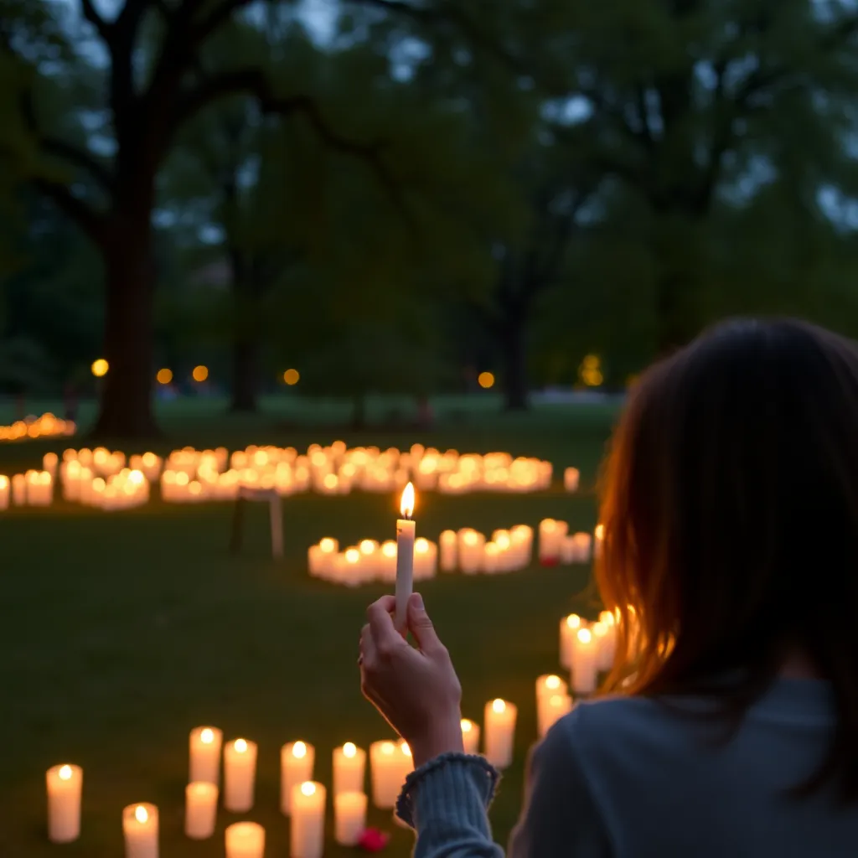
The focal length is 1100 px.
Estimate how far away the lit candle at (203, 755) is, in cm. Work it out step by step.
Endpoints: (207, 726), (201, 782)
True span: about 18.7 cm
Span in the image = sqrt((207 - 201)^2 + (782 - 726)^2) = 56 px
Distance = focal length * true span / span in the image = 1100 * 18.7 / 56 = 367.3 cm
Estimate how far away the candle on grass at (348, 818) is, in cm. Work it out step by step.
Endpoints: (350, 791), (348, 846)
True span: about 17.3 cm
Span in the image = sqrt((350 - 348)^2 + (846 - 791)^2) = 55 px
Distance = focal length * true span / span in the image = 1100 * 17.3 / 55 = 346.0 cm
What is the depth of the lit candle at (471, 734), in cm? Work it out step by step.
Endpoints: (469, 719), (473, 754)
True span: about 12.6 cm
Span in the image = sqrt((473 - 469)^2 + (754 - 719)^2) = 35 px
Distance = focal length * true span / span in the image = 1100 * 12.6 / 35 = 396.0 cm
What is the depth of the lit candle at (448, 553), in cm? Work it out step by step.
Endpoints: (448, 529), (448, 572)
True span: about 30.6 cm
Span in the image = 572 - 529 = 43 px
Distance = focal length * true span / span in the image = 1100 * 30.6 / 43 = 782.8 cm
